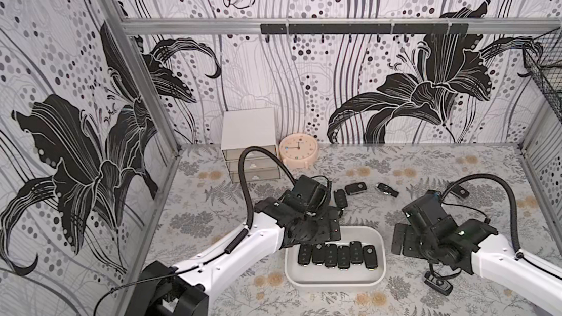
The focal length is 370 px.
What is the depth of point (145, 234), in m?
1.081
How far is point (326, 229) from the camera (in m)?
0.801
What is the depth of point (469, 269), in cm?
59.4
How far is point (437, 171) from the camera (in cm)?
117.0
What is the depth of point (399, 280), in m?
0.935
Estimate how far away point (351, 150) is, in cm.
123.3
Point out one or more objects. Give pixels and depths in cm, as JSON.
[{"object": "black silver mercedes key", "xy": [383, 186], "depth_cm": 111.0}]
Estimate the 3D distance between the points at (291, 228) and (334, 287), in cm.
35.4
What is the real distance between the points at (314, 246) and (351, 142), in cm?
43.7
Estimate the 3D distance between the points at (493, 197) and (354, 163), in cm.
43.0
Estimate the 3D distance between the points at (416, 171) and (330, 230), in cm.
47.6
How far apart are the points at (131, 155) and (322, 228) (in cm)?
60.5
